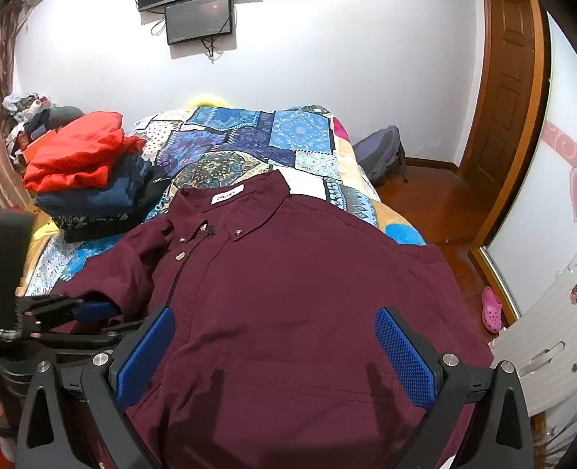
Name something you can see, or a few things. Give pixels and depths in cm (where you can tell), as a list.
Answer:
- quilt (249, 141): 67.8 cm
- backpack (381, 156): 137.7 cm
- maroon button-collar shirt (299, 276): 23.0 cm
- wooden door (508, 83)
- pink shoe (490, 303)

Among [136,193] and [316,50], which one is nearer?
[136,193]

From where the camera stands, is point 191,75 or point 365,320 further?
point 191,75

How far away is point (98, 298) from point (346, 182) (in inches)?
22.71

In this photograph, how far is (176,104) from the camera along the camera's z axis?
1279mm

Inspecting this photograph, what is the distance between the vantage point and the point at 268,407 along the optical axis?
0.12 meters

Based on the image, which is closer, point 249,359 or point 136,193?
point 249,359

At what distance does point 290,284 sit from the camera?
221mm

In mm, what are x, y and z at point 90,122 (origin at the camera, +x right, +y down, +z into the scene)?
(-468, -278, 375)

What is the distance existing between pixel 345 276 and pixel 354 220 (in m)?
0.12

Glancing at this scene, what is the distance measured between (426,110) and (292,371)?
6.599ft

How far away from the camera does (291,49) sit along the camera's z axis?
114.2 centimetres

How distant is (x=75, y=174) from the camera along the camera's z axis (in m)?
0.29

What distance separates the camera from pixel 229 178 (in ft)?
1.37

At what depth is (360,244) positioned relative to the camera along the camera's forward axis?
0.959ft

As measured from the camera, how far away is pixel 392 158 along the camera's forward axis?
4.609 feet

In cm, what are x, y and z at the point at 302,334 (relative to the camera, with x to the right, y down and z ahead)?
(1.2, 7.7, 17.3)

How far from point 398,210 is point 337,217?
1.15 m
